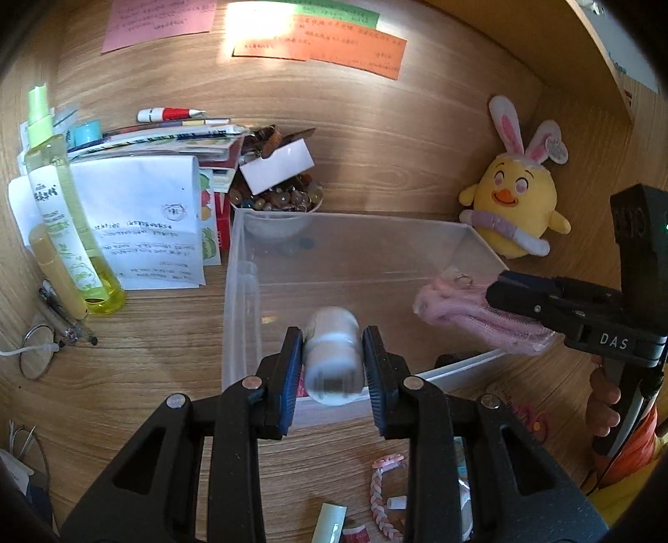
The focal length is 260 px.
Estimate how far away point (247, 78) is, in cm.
21.9
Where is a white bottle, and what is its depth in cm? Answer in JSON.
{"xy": [332, 343], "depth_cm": 10.6}
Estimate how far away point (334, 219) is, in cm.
22.3
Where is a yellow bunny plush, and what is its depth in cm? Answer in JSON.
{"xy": [513, 200], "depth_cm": 31.2}
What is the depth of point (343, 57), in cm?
22.9
